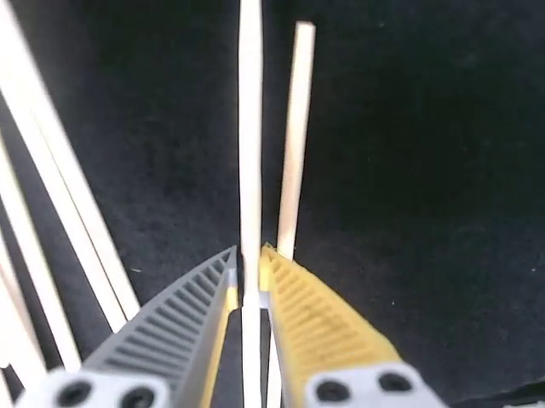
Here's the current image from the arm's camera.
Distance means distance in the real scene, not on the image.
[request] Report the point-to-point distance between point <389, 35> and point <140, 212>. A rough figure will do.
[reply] approx 10 cm
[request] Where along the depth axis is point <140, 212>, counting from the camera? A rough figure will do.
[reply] It's roughly 14 cm from the lens.
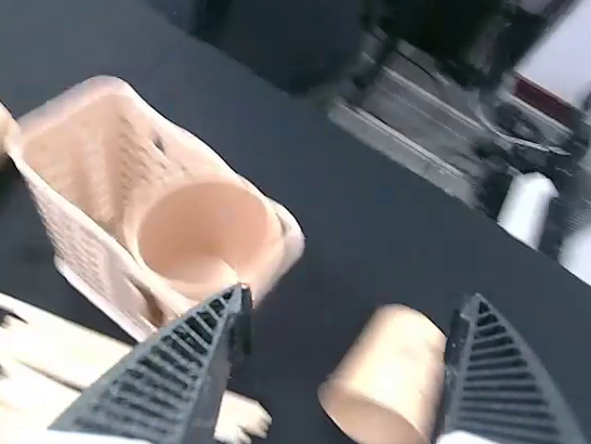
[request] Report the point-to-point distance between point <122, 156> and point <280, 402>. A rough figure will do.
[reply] approx 21 cm
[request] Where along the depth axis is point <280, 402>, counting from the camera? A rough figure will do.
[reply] It's roughly 37 cm from the lens.
